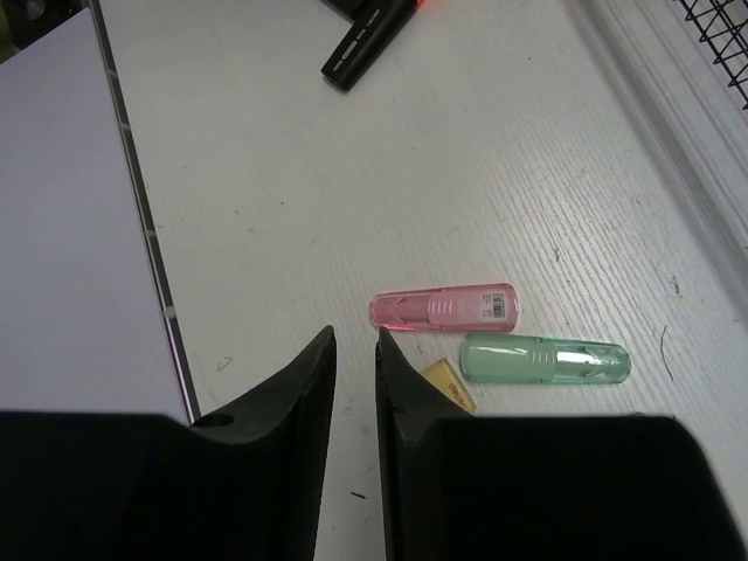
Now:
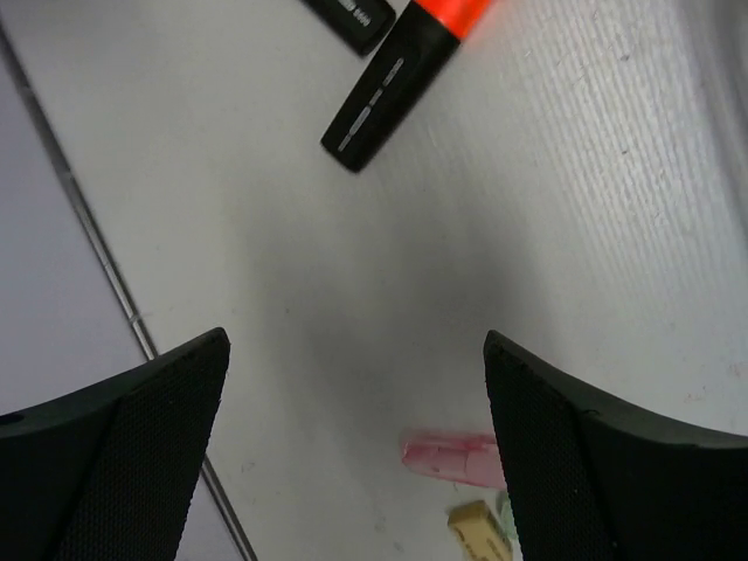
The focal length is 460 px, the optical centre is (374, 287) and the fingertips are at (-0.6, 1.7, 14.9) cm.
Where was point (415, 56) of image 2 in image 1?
[388, 7]
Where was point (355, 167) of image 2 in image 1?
[345, 87]
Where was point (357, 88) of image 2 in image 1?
[349, 32]
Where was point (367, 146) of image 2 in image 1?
[353, 72]
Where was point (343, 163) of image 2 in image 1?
[336, 83]
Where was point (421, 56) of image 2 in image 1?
[392, 8]
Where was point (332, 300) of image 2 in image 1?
[321, 189]
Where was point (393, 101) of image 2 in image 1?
[372, 38]
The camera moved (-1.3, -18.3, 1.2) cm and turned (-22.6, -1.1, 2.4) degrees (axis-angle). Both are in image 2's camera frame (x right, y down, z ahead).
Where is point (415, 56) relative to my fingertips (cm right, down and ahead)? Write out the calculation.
Match in image 1: (388, 7)
Lens distortion: small
Corrected for the turn = (388, 7) rotated by (22.6, 1.1, -2.4) degrees = (383, -346)
Disparity in y = -346 - 56 = -402 px
Pixels from centre = -346 - 287 = -633 px
Depth = (focal length × move down - pixels from centre × move ahead) / disparity = (460 × (-18.3) - (-633) × 1.2) / (-402) = (-8418 - (-759.6)) / (-402) = -7658.4 / (-402) = 19.1 cm
Right of the camera = (x - centre x) × depth / focal length = (415 - 374) × 19.1 / 460 = 1.7 cm
Down from the camera = (y - centre y) × depth / focal length = (56 - 287) × 19.1 / 460 = -9.6 cm
Offset = (right, down, depth) - fingertips = (1.7, -9.6, 19.1) - (-0.6, 1.7, 14.9) = (2.3, -11.3, 4.2) cm
Between the fingers? no
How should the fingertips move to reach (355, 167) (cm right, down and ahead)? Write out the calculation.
Match in image 1: (345, 87)
Lens distortion: small
Corrected for the turn = (345, 87) rotated by (22.6, 1.1, -2.4) degrees = (330, -188)
Disparity in y = -188 - 167 = -355 px
Pixels from centre = -188 - 287 = -475 px
Depth = (focal length × move down - pixels from centre × move ahead) / disparity = (460 × (-18.3) - (-475) × 1.2) / (-355) = (-8418 - (-570)) / (-355) = -7848 / (-355) = 22.1 cm
Right of the camera = (x - centre x) × depth / focal length = (355 - 374) × 22.1 / 460 = -0.9 cm
Down from the camera = (y - centre y) × depth / focal length = (167 - 287) × 22.1 / 460 = -5.8 cm
Offset = (right, down, depth) - fingertips = (-0.9, -5.8, 22.1) - (-0.6, 1.7, 14.9) = (-0.3, -7.5, 7.2) cm
Between the fingers? no
